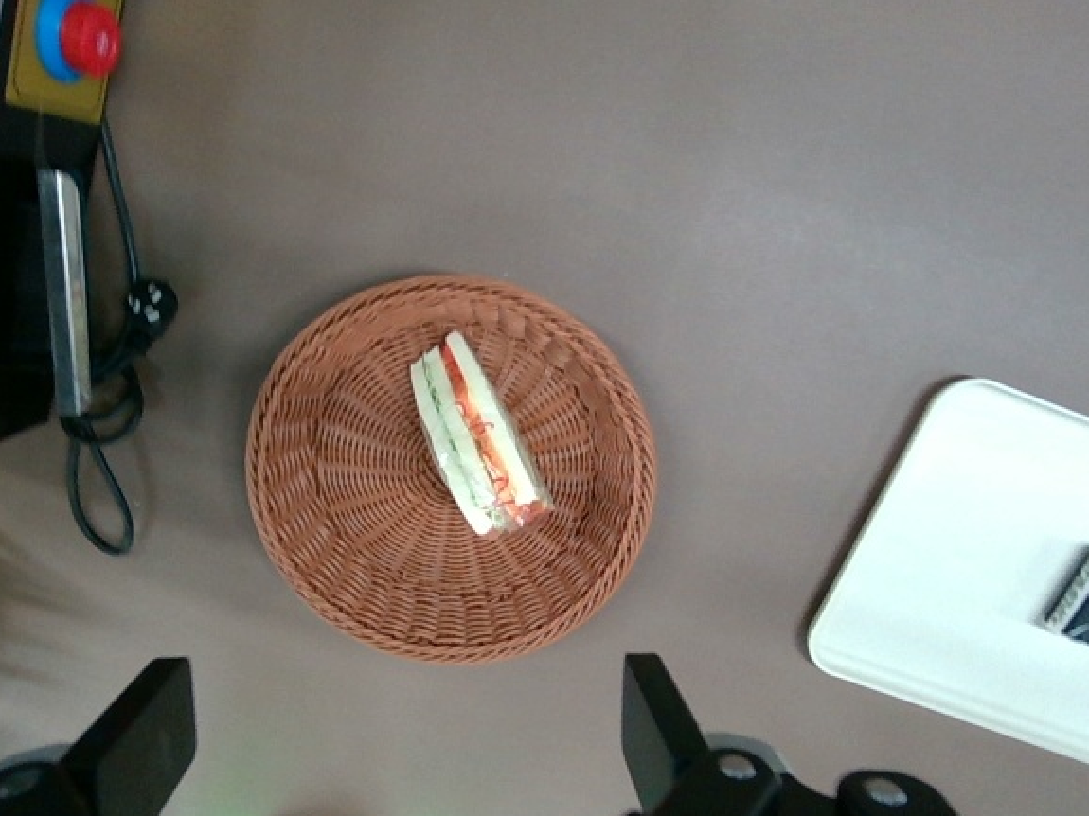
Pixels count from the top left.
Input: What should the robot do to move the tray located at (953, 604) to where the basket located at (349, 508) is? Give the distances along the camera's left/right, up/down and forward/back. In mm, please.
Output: Left 491 mm, up 82 mm and back 16 mm
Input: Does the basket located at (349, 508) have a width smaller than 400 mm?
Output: Yes
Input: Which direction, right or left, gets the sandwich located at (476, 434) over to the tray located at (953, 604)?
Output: Right
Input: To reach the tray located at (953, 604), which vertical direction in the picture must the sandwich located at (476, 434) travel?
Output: Down
